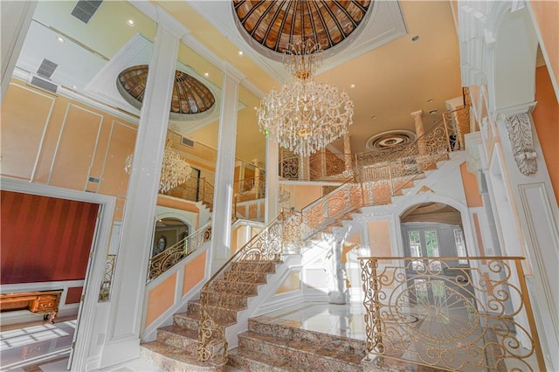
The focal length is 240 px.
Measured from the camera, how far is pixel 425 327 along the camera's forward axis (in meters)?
3.70

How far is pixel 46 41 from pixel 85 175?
1.88 metres

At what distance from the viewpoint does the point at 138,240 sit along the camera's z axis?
3.74 m

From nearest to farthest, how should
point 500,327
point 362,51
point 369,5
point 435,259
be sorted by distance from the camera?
point 435,259
point 500,327
point 369,5
point 362,51

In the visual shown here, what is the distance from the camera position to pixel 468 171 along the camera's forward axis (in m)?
5.51

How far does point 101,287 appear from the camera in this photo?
3369mm

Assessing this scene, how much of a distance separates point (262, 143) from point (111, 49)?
3796 mm

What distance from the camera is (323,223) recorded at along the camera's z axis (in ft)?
22.3

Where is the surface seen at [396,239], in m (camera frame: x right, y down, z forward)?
(2.80, 1.28, 5.72)

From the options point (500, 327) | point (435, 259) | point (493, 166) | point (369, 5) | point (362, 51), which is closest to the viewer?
point (435, 259)

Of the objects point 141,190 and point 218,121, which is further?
point 218,121

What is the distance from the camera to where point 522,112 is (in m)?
2.21

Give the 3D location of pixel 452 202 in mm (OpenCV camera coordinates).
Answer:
(3989, 374, 5543)

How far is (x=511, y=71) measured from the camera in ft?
7.18

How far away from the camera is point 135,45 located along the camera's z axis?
4.30 metres

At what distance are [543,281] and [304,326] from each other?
2.76m

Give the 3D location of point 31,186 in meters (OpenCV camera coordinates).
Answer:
(-3.12, 0.01, 3.01)

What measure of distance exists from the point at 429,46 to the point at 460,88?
2735mm

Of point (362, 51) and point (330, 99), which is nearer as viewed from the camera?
point (330, 99)

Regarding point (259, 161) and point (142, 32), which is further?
point (259, 161)

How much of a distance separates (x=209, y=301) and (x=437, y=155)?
6.68 m

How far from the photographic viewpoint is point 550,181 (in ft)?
6.68

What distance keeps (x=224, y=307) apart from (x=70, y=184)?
9.44ft
